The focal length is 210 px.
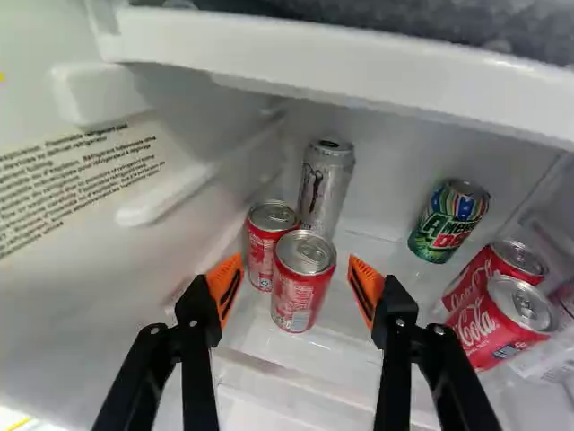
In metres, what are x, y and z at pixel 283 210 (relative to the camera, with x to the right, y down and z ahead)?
(-0.014, -0.017, 0.240)

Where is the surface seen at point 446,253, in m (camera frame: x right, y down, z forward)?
(0.227, 0.041, 0.323)

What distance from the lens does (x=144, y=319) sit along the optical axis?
0.457ft

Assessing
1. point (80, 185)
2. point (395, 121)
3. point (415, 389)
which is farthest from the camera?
point (395, 121)

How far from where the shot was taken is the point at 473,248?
14.61 inches

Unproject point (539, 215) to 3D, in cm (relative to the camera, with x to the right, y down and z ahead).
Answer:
(34.8, -1.5, 29.6)

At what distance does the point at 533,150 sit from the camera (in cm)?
27.2

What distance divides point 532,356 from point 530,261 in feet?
0.314

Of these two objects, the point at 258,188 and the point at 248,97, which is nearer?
the point at 248,97

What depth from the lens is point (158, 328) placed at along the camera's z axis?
117mm

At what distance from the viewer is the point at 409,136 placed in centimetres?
30.2

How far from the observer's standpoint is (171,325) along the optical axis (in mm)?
167

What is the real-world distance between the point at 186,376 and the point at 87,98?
119mm

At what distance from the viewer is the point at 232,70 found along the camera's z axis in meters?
0.070

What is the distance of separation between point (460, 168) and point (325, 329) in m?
0.295

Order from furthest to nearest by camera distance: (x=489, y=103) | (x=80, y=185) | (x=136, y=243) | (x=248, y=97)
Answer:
(x=248, y=97) > (x=136, y=243) > (x=80, y=185) > (x=489, y=103)

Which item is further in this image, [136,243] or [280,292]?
[280,292]

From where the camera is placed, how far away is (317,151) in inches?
9.95

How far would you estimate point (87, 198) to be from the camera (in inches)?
3.49

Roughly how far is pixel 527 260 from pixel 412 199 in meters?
0.163

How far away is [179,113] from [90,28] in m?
0.053

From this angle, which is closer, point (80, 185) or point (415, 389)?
point (80, 185)

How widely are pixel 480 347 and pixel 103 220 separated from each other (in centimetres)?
28.4
